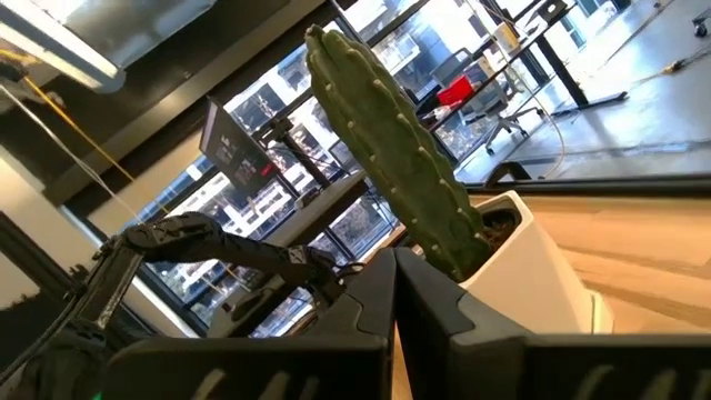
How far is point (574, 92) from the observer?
10.588ft

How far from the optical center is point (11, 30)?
6.185 feet

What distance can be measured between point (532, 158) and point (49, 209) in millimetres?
4226

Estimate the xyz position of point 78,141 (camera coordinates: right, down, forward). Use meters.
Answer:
(-2.600, -0.537, 3.270)

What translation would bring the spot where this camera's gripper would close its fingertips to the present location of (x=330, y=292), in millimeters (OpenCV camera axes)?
(-80, 180, 671)

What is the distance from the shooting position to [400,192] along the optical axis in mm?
304

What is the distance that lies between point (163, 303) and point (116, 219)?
0.925 meters

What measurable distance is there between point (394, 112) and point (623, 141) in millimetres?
2641

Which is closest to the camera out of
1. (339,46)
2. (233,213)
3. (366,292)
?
(366,292)

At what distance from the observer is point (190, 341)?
0.118 ft

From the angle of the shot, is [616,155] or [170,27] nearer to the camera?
[616,155]

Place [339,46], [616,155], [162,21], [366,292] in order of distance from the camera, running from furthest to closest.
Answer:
[162,21] > [616,155] > [339,46] > [366,292]

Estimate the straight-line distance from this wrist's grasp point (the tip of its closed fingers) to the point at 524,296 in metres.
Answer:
0.205

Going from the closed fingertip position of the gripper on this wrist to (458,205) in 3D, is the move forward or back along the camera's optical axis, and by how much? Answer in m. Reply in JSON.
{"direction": "forward", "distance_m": 0.195}

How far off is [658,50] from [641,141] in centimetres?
138.7

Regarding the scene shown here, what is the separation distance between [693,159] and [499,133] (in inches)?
76.48

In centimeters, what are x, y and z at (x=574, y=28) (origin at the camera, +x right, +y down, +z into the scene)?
(219.3, -178.0, 370.7)

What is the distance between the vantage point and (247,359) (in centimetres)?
3.5

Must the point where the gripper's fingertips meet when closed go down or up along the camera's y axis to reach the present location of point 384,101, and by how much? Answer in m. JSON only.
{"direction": "up", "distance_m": 0.099}

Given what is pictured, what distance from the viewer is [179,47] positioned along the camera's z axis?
11.029 feet

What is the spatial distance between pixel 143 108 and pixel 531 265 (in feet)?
12.698

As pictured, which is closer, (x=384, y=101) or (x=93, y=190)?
(x=384, y=101)

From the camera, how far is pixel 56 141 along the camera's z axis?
126.71 inches

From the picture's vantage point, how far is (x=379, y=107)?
0.295 meters

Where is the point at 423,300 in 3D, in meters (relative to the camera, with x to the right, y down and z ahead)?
(0.012, 0.020, 0.073)

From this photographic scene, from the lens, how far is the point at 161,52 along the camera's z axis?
3.337 m

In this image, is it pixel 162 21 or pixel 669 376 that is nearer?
pixel 669 376
